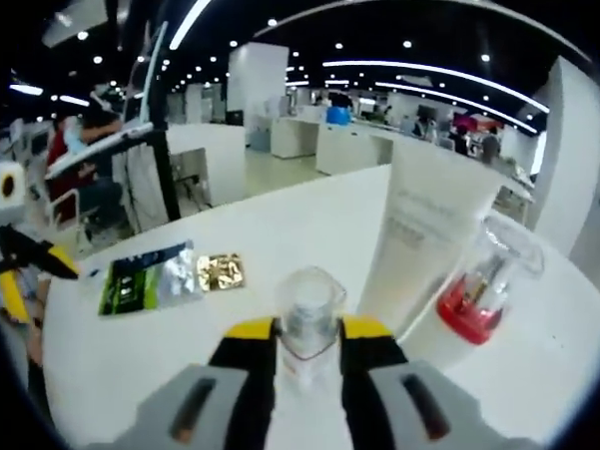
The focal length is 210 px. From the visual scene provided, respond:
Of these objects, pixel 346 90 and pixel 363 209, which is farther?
pixel 346 90

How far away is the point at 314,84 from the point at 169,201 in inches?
222.02

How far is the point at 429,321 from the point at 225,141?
1.921m

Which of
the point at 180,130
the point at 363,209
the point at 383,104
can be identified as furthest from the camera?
the point at 383,104

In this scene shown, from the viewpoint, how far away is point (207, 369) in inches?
2.28

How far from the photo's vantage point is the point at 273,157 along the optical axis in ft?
12.128

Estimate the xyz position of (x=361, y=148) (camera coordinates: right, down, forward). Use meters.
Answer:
(0.746, -0.937, 2.342)

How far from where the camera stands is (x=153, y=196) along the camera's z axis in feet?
4.592

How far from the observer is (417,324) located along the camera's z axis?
89 millimetres

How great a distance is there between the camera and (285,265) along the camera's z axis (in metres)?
0.280

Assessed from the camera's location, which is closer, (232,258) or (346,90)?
(232,258)

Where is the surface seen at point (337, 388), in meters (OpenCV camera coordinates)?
(0.032, 0.145, 0.141)

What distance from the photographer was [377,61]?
3.542 meters

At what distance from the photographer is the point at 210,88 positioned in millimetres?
4014

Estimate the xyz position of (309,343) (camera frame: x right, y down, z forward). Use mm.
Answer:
(5, 60, 93)

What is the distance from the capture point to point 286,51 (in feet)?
11.516

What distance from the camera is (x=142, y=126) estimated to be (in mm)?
297

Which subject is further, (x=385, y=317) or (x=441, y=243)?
(x=385, y=317)

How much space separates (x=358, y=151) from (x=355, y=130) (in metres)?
0.293

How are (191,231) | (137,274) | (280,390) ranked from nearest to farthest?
(280,390)
(137,274)
(191,231)

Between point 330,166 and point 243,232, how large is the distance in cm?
266.3

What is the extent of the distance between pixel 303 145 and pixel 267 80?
1823 mm

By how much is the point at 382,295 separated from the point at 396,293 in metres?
0.012
